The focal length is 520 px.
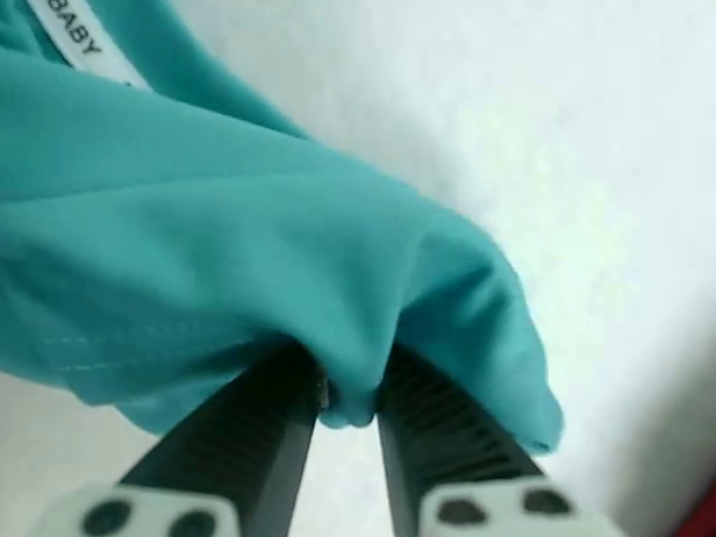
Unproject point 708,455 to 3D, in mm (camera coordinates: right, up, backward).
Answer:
(96, -51, -141)

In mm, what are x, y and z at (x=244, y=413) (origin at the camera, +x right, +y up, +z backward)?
(-21, -27, -100)

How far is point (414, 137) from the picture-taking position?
11.7 centimetres

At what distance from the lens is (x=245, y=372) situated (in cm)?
11.3

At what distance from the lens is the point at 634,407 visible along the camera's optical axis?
0.449ft

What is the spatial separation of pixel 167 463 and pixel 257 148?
6.5 cm

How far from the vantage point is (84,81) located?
109 millimetres

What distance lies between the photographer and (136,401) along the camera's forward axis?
0.435 ft

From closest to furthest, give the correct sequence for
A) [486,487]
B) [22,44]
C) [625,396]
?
[486,487]
[22,44]
[625,396]

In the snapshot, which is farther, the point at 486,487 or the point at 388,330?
the point at 388,330

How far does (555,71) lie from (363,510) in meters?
0.12

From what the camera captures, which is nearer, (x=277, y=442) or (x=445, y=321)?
(x=277, y=442)

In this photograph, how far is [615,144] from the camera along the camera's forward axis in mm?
117

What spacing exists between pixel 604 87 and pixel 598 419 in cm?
8.4

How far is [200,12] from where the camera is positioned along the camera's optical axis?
4.36 inches

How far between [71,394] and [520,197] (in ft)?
0.41

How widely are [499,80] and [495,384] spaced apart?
69 millimetres

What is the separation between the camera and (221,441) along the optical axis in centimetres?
9.2

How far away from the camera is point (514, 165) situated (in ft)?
0.39

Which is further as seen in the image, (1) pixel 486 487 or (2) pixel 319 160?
(2) pixel 319 160

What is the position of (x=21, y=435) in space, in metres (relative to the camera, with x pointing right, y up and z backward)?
(-0.091, -0.045, -0.144)

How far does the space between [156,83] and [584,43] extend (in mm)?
91

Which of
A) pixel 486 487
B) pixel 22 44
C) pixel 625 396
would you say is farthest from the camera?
pixel 625 396
